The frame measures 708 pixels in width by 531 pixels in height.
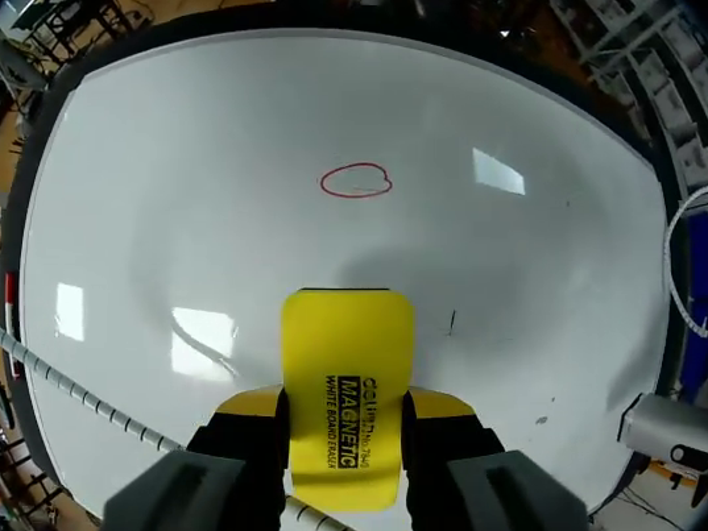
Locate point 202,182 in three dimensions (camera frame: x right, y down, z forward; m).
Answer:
(-0.104, -0.058, 0.166)

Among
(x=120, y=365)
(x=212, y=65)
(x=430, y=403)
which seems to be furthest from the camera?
(x=212, y=65)

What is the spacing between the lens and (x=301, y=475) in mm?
88

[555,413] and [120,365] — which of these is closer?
[120,365]

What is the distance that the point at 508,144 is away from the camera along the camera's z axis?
189 mm

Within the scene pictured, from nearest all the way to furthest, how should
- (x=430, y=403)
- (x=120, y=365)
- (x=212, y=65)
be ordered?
(x=430, y=403)
(x=120, y=365)
(x=212, y=65)

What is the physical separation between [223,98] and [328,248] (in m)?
0.149

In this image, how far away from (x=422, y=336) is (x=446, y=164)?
0.120 m

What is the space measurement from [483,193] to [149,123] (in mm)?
275

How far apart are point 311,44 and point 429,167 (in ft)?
0.495

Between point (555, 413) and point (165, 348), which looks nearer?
point (165, 348)

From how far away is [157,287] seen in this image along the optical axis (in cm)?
15.7

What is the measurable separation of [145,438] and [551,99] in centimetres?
50.2

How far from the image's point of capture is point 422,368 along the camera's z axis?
16.9 centimetres

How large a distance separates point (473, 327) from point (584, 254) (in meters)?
0.141

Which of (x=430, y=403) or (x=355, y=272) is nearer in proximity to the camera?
(x=430, y=403)

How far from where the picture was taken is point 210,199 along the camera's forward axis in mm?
166

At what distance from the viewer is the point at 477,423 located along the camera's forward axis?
7.0cm

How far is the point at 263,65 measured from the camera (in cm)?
17.6

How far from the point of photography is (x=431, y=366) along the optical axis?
0.557 ft

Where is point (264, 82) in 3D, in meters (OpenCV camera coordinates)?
(-0.069, -0.144, 0.175)

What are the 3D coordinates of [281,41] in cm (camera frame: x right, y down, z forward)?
(-6.2, -19.8, 17.9)

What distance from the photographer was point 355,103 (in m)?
0.179
